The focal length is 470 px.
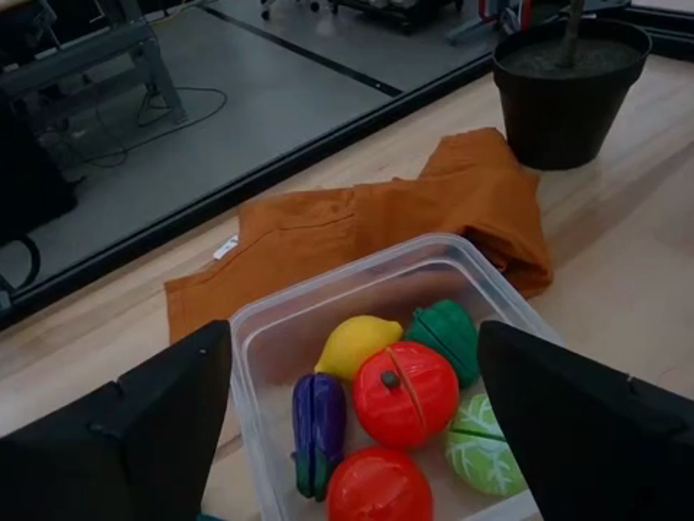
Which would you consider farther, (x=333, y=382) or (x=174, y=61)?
(x=174, y=61)

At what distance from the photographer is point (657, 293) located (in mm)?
338

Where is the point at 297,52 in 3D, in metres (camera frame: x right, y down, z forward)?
(-0.332, -1.365, 3.072)

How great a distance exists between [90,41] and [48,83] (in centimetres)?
31.1

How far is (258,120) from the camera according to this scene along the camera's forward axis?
2.479 m

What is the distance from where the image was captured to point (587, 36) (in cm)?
43.8

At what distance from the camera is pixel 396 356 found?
264mm

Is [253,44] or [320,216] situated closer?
[320,216]

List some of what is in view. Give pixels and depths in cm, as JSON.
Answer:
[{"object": "tupperware", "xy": [346, 278], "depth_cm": 30.5}]

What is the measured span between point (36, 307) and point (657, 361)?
508mm

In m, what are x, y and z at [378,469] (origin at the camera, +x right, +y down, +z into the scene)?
(0.015, 0.105, 0.236)

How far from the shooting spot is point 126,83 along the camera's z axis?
275.1 cm

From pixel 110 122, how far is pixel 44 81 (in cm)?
59.3

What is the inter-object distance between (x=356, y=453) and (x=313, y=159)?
357 mm

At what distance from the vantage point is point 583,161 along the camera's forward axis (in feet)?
1.458

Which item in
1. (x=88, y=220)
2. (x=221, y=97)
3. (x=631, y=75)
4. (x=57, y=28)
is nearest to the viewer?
(x=631, y=75)

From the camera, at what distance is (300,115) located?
2.449 m

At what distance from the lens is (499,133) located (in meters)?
0.474
